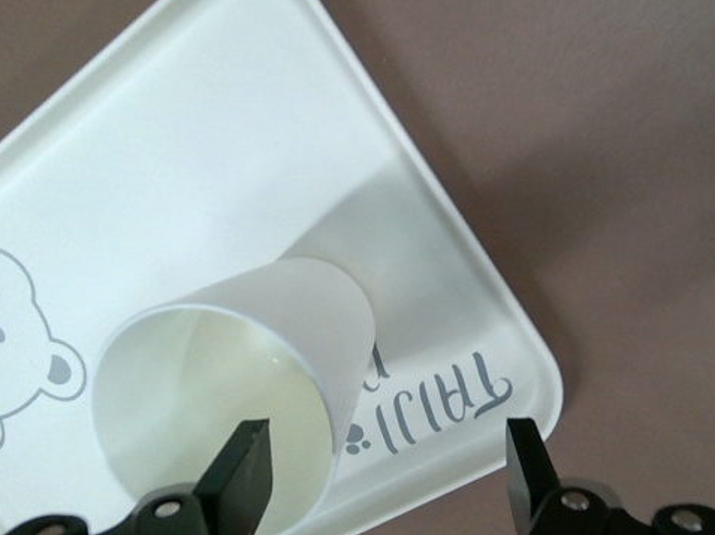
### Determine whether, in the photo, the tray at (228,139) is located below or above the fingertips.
above

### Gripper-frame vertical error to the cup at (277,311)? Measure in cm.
3.6 cm up

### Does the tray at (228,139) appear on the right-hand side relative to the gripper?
no

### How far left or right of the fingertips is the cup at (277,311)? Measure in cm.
3.1 cm to the left

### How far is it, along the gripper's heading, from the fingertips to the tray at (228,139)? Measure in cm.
7.6 cm

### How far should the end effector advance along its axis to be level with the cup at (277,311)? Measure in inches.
0.2 in

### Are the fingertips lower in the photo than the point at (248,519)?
no

